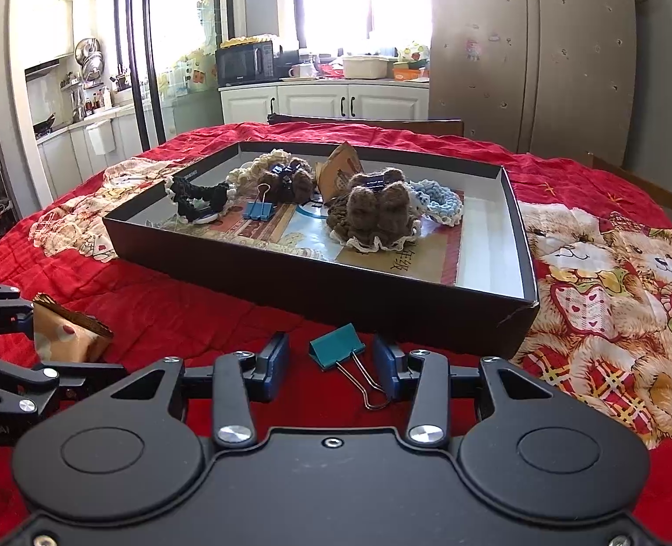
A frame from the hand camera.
Q: What's the distance to the spot at (340,227) from the camera position? Roughly is fine. Reply in plain English.
A: The camera is 24 cm from the spot at (340,227).
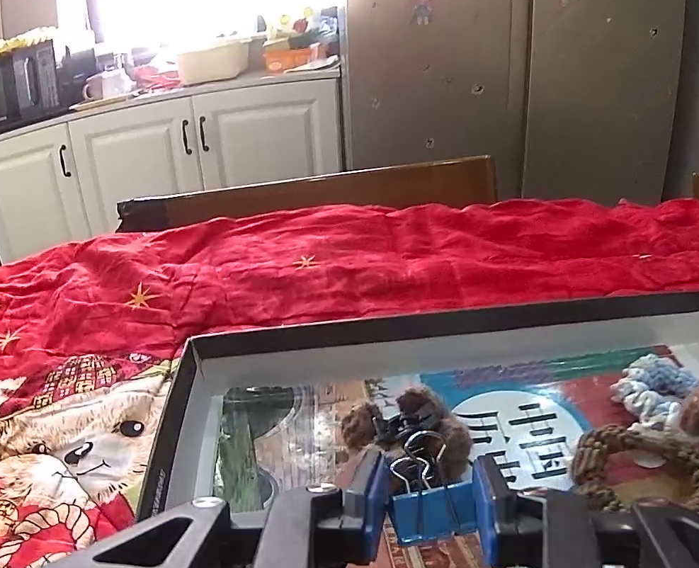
Q: What's the distance to the spot at (667,27) from the camera position? Roughly is fine. Reply in plain English.
A: The camera is 113 cm from the spot at (667,27).
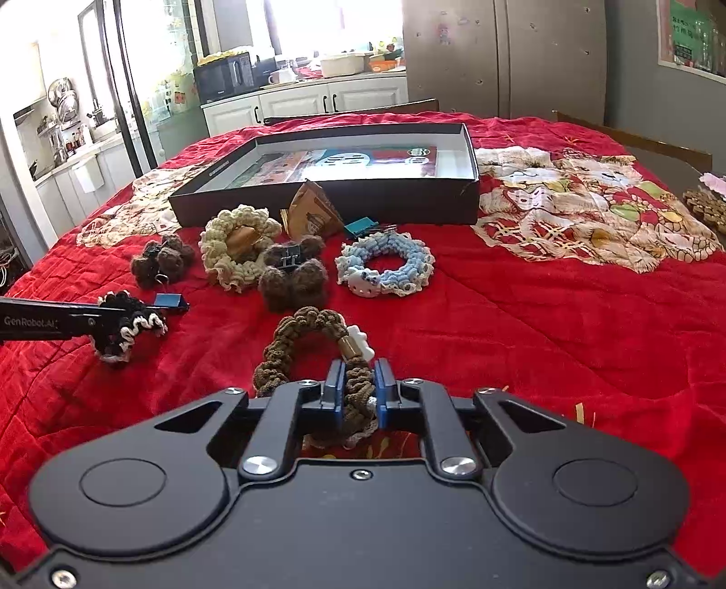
Q: What's the distance to the spot at (386,343) from the camera position? Roughly is fine. Reply in plain English.
A: The camera is 19 cm from the spot at (386,343).
